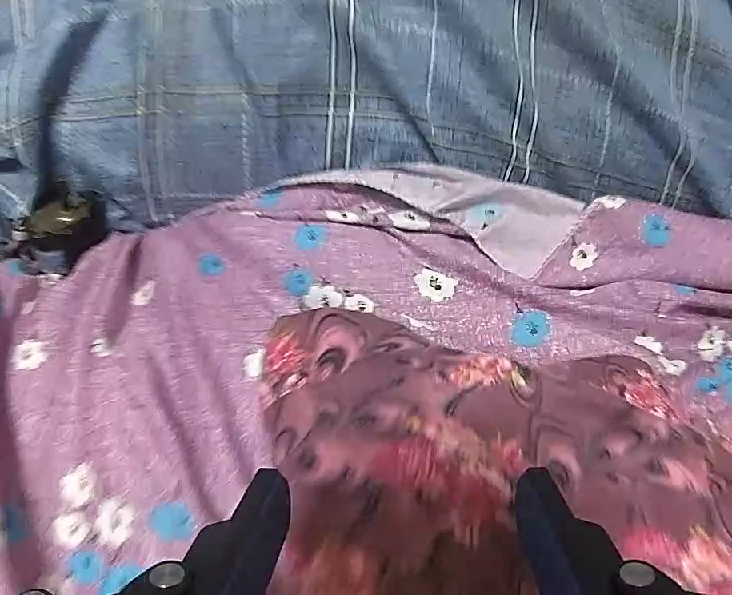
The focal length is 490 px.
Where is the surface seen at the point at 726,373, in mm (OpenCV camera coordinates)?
(233, 44, 256)

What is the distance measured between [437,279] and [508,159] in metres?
0.123

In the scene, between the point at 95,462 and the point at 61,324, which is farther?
the point at 61,324

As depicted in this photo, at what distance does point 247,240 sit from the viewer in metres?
0.335

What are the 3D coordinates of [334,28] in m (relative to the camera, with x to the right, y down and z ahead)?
(-0.025, -0.191, 0.312)

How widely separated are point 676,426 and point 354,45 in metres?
0.311

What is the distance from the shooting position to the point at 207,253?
1.082 feet

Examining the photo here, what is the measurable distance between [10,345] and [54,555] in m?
0.147

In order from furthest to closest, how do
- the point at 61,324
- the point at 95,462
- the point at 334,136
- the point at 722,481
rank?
the point at 334,136 > the point at 61,324 > the point at 95,462 > the point at 722,481

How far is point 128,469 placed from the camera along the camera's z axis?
7.80 inches

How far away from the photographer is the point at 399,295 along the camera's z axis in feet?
0.976

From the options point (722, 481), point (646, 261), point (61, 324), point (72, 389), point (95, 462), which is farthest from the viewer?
point (646, 261)

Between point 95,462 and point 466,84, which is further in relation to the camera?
point 466,84

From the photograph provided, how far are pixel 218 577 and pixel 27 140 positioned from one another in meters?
0.388

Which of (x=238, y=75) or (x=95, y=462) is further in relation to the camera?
(x=238, y=75)

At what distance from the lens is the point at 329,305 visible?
0.286m

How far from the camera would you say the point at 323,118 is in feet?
1.117

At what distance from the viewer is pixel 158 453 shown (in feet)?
0.668

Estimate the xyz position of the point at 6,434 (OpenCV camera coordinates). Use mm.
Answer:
(-198, 67, 208)

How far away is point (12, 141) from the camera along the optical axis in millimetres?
310

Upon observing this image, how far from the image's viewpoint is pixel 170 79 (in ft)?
1.057

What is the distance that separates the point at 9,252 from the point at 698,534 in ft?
1.595

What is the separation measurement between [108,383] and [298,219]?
17.3cm
